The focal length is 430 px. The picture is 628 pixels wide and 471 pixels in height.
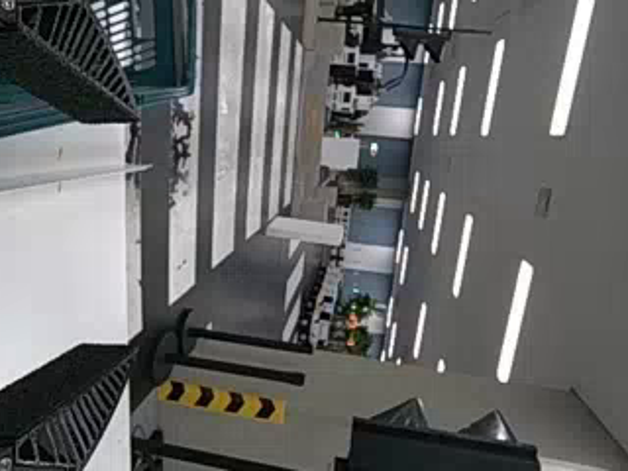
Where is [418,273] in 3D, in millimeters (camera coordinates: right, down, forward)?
(2438, 897, 10125)

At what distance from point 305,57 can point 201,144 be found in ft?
12.92

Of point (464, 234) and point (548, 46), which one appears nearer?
point (548, 46)

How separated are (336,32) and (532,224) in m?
4.06

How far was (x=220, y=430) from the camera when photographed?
2.52 metres

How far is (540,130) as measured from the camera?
4163 mm

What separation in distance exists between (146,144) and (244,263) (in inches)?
90.83

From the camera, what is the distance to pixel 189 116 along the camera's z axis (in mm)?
2551

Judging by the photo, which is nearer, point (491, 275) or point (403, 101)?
point (491, 275)

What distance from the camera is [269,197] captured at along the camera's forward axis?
5038mm

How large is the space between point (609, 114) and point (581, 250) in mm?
953

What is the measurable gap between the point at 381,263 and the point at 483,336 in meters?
8.02

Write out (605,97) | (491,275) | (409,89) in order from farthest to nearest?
(409,89) → (491,275) → (605,97)

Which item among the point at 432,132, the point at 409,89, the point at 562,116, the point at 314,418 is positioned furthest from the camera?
the point at 409,89

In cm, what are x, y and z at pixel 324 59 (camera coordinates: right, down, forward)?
(17.5, -302.9, 731.8)

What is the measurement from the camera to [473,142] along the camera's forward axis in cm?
661.5

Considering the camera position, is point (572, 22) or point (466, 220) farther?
point (466, 220)

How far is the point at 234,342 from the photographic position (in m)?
2.86

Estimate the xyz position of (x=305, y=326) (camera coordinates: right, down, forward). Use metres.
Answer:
(-0.211, 2.016, 9.420)

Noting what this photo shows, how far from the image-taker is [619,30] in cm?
303.7

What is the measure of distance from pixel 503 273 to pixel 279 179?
9.253 feet

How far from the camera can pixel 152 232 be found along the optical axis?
226.4cm

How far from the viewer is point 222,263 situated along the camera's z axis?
354.9 cm
